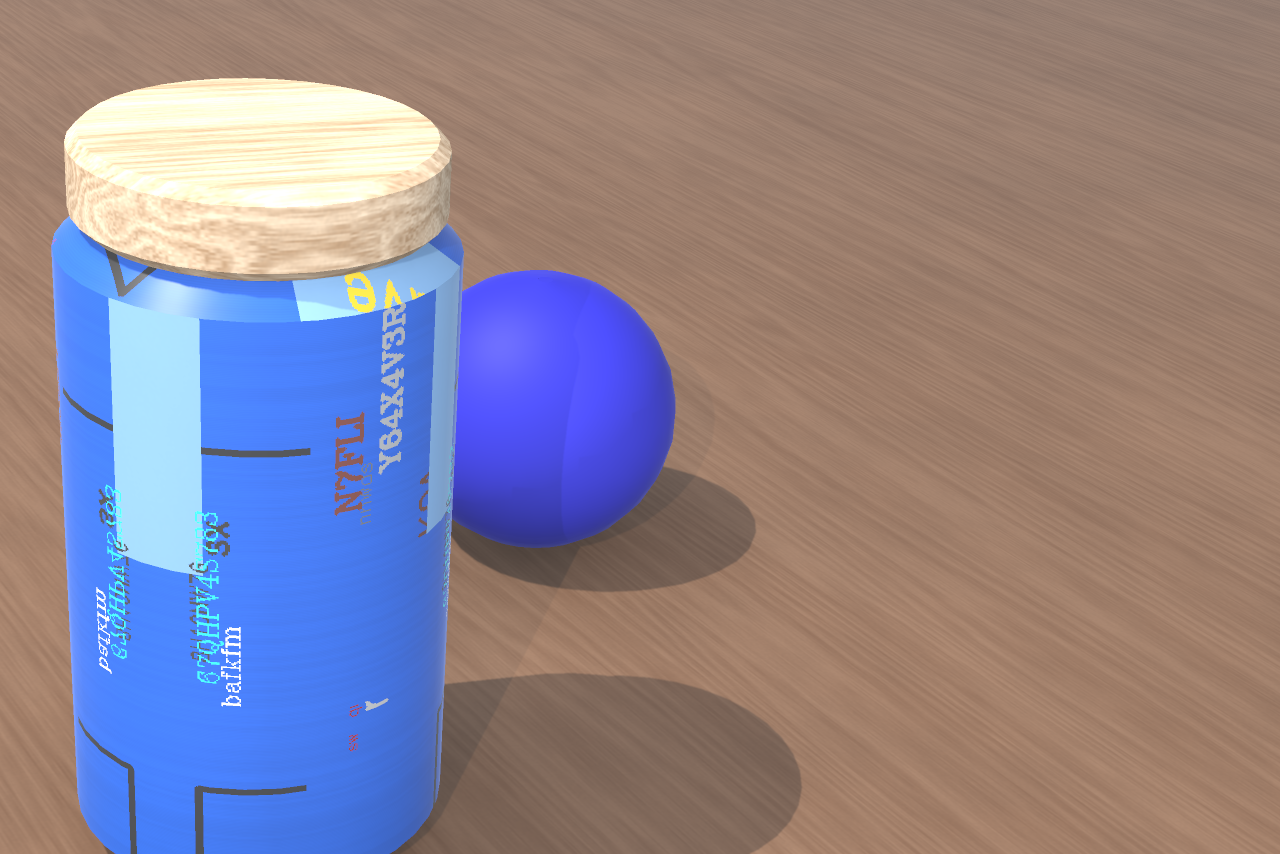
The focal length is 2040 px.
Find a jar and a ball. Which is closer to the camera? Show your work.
Jar: at (257, 464), depth ≈ 32.9 cm
Ball: at (555, 409), depth ≈ 46.0 cm
Depths: 32.9 < 46.0
Closer: jar
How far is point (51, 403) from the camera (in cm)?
54.9
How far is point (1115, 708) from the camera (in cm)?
45.5
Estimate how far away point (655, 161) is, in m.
0.775
